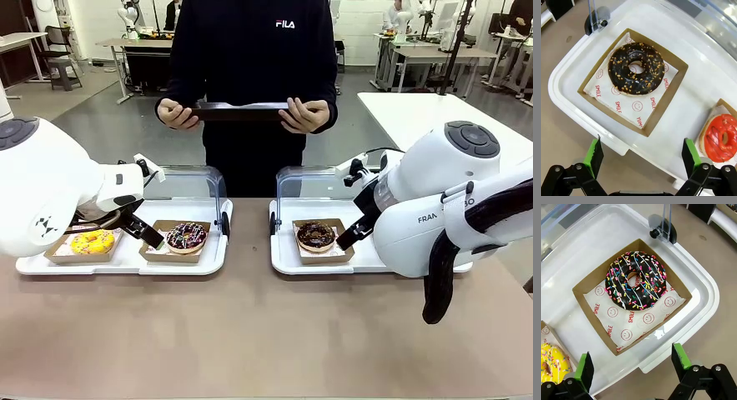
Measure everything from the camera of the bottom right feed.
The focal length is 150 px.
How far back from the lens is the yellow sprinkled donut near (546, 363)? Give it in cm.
Approximately 21.2 cm.
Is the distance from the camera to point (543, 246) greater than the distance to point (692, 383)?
Yes.
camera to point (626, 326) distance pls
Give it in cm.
Approximately 22.5 cm.
